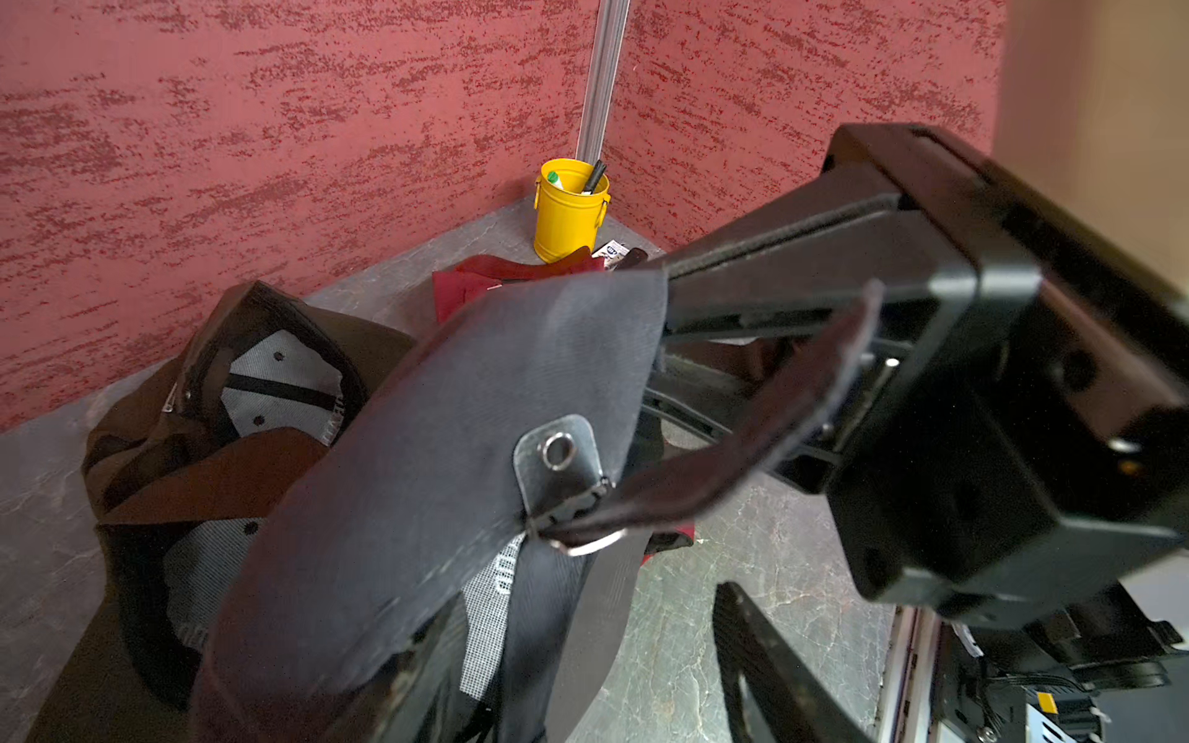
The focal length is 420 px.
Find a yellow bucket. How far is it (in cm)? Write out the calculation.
Position in the image: (571, 215)
Endpoints: (537, 210), (606, 211)
Apparent size = √((606 − 537)² + (211 − 210)²) = 69 px
Real size ≈ 9.9 cm
Depth = focal length × real size ÷ apparent size = 420 × 9.9 ÷ 69 = 60.3 cm
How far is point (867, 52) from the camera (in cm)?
49.4
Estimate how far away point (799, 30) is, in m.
0.525
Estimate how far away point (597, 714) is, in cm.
31.7
